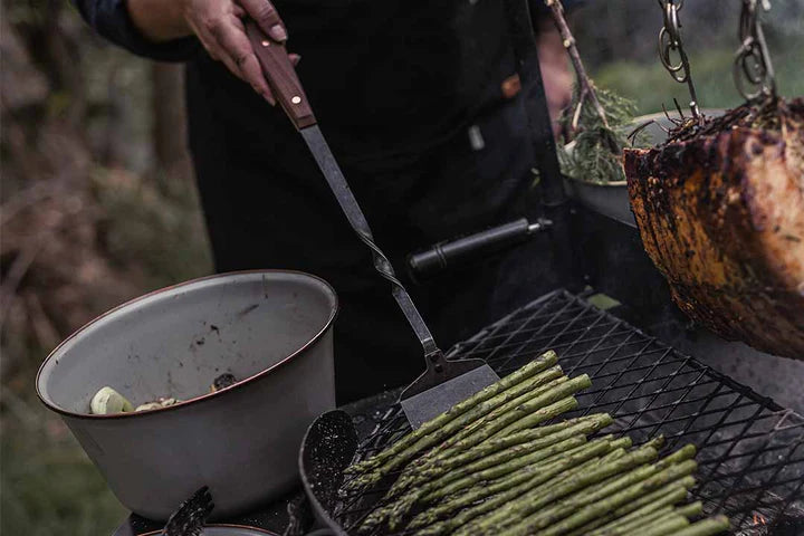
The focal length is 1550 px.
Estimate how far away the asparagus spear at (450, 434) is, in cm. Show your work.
Edges: (344, 495), (562, 370)
Real size ≈ 22.5 cm
Apparent size = √((562 - 344)² + (495 - 370)²) = 251 px
Depth = focal length · real size / apparent size = 1550 · 22.5 / 251 = 138.9 cm
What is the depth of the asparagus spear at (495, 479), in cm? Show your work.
Edges: (403, 529), (613, 436)
Real size ≈ 19.7 cm
Apparent size = √((613 - 403)² + (529 - 436)²) = 230 px
Depth = focal length · real size / apparent size = 1550 · 19.7 / 230 = 132.8 cm
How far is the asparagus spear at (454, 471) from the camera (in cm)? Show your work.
Edges: (360, 530), (574, 424)
Real size ≈ 20.7 cm
Apparent size = √((574 - 360)² + (530 - 424)²) = 239 px
Depth = focal length · real size / apparent size = 1550 · 20.7 / 239 = 134.2 cm
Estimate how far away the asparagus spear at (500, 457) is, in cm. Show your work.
Edges: (390, 495), (608, 414)
Real size ≈ 20.4 cm
Apparent size = √((608 - 390)² + (495 - 414)²) = 233 px
Depth = focal length · real size / apparent size = 1550 · 20.4 / 233 = 135.7 cm
